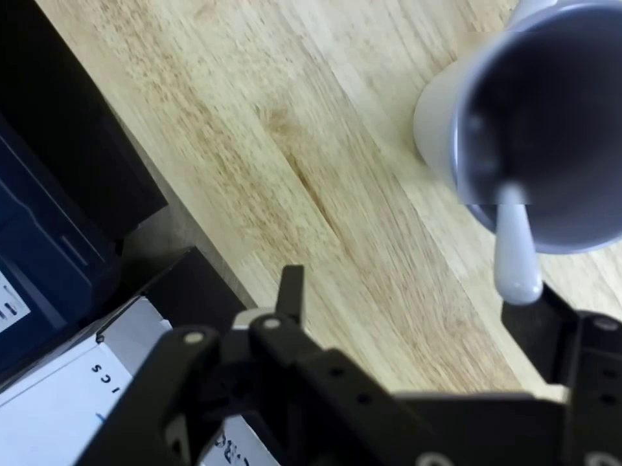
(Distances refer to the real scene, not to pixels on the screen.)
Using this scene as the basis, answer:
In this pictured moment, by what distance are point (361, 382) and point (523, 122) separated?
0.717 feet

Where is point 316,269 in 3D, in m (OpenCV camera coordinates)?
(0.004, 0.024, 0.311)

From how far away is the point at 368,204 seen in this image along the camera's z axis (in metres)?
0.298

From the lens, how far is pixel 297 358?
99 mm

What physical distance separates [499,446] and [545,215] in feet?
0.442

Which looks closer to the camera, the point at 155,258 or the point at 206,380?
the point at 206,380

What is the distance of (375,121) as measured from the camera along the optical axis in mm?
284

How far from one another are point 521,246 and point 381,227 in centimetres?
15.3

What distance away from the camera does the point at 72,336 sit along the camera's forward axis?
0.593 m

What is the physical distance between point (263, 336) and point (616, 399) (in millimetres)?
74

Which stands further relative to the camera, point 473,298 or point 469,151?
point 473,298

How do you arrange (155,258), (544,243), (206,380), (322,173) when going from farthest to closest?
(155,258), (322,173), (544,243), (206,380)

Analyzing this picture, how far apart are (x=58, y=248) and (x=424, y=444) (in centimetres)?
56.6

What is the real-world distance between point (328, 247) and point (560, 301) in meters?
0.184

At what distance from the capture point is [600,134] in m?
0.202

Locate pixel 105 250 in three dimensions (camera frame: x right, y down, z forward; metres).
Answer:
(-0.257, 0.022, 0.602)

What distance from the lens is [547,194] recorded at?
211mm

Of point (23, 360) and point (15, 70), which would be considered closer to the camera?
point (23, 360)

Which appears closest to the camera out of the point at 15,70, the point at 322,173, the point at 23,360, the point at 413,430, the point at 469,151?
the point at 413,430

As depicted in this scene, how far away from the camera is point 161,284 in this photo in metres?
0.827

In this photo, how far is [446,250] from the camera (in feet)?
0.995

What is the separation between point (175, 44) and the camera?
0.278 m

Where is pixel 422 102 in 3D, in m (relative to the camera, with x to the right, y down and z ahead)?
(0.060, -0.070, 0.254)
